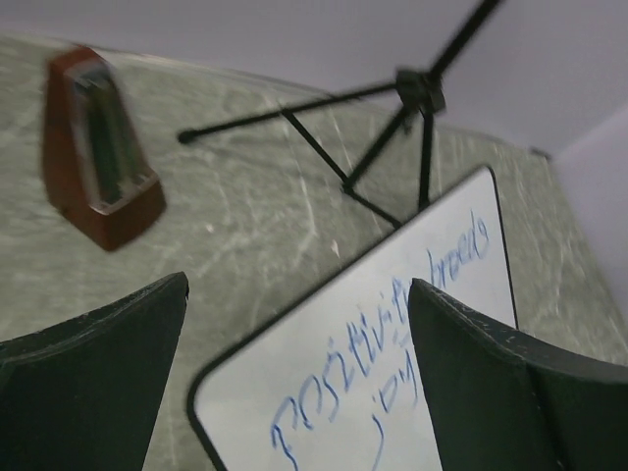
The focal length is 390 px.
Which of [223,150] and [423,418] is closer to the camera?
[423,418]

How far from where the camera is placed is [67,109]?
0.31 meters

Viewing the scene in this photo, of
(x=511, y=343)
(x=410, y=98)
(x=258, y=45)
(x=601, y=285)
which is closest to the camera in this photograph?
(x=511, y=343)

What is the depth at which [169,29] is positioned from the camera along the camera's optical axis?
1.866 feet

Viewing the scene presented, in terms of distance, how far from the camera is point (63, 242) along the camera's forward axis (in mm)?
420

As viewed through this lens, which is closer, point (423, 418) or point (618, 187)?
point (423, 418)

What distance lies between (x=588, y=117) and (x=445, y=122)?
318 millimetres

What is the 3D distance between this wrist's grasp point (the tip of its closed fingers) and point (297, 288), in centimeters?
35.7

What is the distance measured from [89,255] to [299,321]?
0.28 metres

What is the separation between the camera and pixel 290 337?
0.29 metres

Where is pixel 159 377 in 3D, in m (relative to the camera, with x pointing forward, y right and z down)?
(0.121, -0.049, 0.044)

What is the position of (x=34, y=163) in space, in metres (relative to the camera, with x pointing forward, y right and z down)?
(0.450, -0.329, -0.088)

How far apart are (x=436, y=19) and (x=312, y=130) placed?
0.26m

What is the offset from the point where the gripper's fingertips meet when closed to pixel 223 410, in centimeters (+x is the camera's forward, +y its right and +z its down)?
(9.7, -5.2, 9.4)

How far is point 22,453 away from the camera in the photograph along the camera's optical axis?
0.227 ft

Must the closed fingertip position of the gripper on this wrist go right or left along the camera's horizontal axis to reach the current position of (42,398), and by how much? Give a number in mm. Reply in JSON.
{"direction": "left", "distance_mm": 44}

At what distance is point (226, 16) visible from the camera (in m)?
0.56

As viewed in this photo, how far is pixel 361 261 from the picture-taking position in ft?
1.06

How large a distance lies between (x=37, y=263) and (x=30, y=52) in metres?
0.32

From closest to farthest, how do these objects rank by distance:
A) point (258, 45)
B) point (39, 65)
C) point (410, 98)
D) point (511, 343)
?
point (511, 343) → point (410, 98) → point (39, 65) → point (258, 45)

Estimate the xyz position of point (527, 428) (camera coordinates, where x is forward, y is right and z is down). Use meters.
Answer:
(0.066, 0.037, 0.033)

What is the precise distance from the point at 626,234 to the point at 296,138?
692mm

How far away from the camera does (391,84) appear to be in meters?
0.42

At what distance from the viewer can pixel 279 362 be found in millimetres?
279

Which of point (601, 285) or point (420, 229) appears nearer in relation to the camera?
point (420, 229)

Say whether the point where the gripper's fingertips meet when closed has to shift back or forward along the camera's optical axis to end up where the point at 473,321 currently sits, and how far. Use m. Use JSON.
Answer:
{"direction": "back", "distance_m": 0.051}

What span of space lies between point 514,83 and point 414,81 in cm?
45.7
